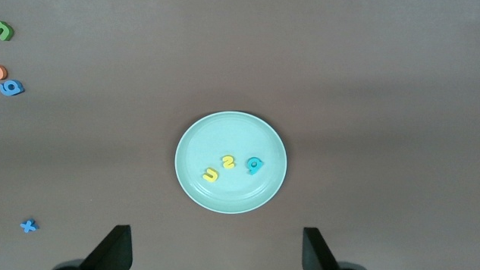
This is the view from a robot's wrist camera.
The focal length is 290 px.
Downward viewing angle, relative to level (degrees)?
71°
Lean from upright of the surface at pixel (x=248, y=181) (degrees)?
85°
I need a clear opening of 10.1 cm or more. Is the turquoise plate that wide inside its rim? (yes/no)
yes
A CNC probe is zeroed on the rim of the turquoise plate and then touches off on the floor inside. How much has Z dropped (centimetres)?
1.9 cm
